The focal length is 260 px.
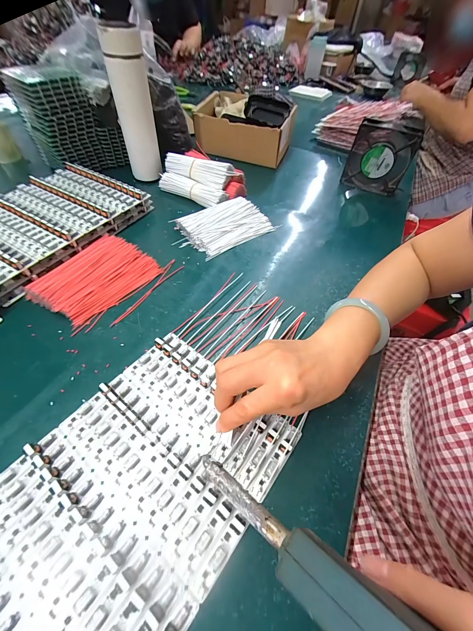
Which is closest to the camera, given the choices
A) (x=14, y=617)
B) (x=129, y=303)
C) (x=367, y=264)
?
(x=14, y=617)

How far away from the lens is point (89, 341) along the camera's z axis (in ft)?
1.023

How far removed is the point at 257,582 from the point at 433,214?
1.256 metres

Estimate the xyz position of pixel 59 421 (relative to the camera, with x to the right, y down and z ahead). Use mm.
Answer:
(-176, 106, 255)

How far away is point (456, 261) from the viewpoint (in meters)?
0.279

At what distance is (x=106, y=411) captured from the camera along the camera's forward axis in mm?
263

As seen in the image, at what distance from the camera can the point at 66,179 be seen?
47.1 cm

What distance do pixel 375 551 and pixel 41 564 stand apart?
299 millimetres

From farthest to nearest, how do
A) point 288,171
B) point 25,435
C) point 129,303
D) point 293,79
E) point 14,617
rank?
1. point 293,79
2. point 288,171
3. point 129,303
4. point 25,435
5. point 14,617

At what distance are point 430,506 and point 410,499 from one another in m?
0.016

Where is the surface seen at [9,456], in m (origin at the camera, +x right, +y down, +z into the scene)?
(-0.208, 0.129, 0.235)

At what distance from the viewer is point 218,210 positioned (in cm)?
46.9

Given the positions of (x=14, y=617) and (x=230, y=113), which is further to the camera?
(x=230, y=113)

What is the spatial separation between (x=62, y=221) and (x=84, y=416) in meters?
0.312

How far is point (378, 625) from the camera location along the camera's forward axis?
110mm

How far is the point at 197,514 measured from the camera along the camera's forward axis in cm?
21.7

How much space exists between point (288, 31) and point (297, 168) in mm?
1619

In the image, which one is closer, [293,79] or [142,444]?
[142,444]

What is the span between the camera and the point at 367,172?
0.561 meters

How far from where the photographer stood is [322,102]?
3.456 feet

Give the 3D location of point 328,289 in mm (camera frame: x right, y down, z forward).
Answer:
(141, -40, 392)

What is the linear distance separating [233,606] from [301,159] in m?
0.801

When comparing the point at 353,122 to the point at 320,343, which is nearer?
the point at 320,343
